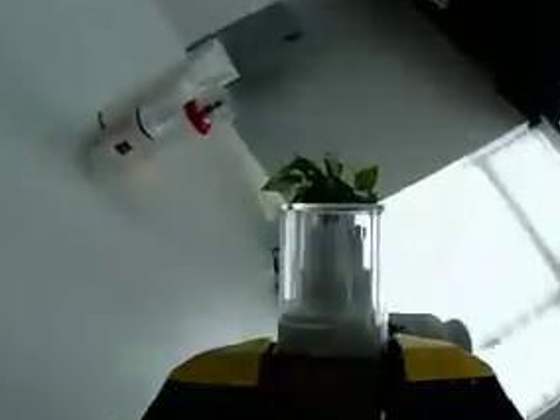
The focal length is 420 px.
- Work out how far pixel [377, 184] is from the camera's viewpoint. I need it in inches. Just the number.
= 106.3
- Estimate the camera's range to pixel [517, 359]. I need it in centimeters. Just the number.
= 205.3
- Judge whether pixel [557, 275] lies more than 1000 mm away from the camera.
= yes
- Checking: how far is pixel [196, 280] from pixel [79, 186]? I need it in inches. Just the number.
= 9.0
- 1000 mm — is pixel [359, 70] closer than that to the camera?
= no
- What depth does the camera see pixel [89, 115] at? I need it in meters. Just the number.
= 0.452
